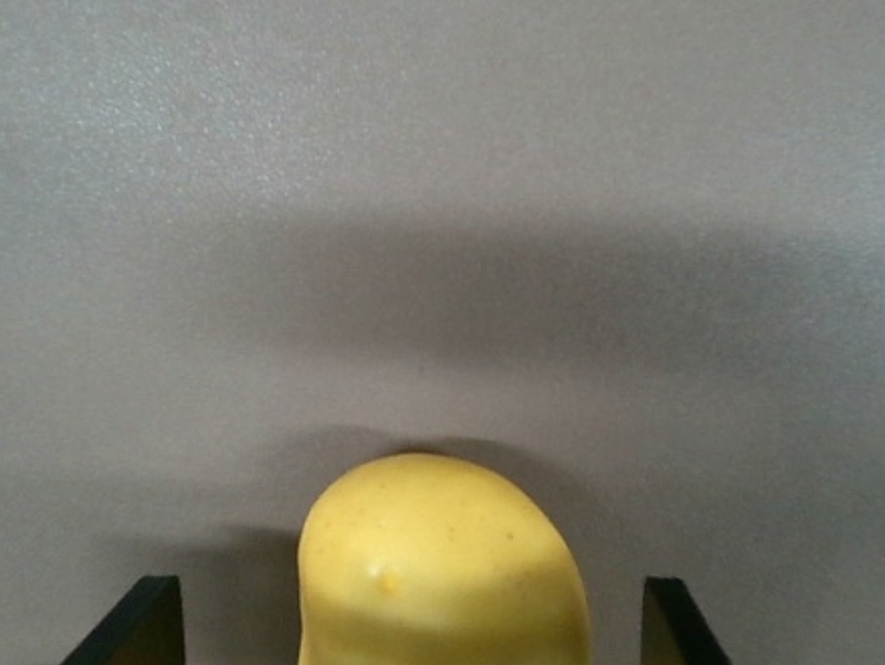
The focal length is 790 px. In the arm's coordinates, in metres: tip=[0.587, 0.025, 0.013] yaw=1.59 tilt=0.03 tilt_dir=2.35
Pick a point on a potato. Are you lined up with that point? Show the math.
Potato: at (441, 637)
Going straight down, the gripper lands at: (413, 630)
Gap right in the picture ≈ 0.006 m
Gap up in the picture ≈ 0.015 m
Picture right, in the arm's axes = (cos(yaw), sin(yaw)) = (cos(1.59), sin(1.59)) = (-0.019, 1.000)
Picture up, in the arm's axes = (-sin(yaw), cos(yaw)) = (-1.000, -0.019)
Move = gap right × picture right + gap up × picture up = 0.006 × (-0.019, 1.000) + 0.015 × (-1.000, -0.019) = (-0.015, 0.006) m
Target = tip + move = (0.587, 0.025) + (-0.015, 0.006) = (0.572, 0.031) m
Length of the move = √((-0.015)² + 0.006²) = 0.016 m
Lined up (within 0.02 m)? 0.016 < 0.02, so yes
